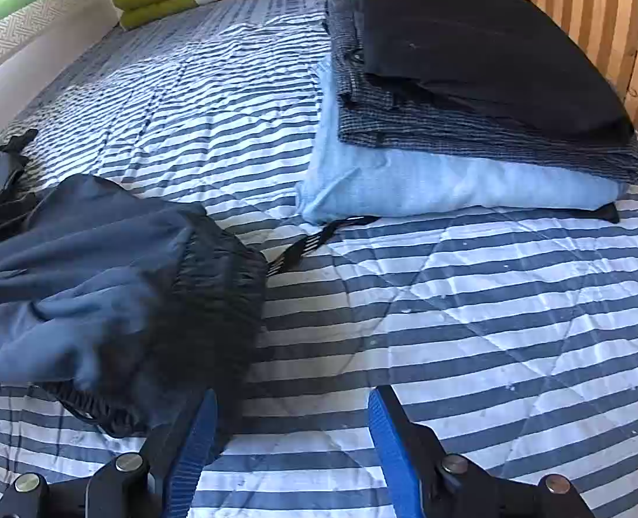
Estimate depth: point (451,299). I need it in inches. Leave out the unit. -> 8.2
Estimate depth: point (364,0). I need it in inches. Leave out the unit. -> 9.7
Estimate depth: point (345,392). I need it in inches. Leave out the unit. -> 7.2
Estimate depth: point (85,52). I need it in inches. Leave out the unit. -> 40.2
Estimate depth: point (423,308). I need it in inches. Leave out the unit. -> 8.1
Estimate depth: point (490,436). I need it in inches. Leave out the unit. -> 6.2
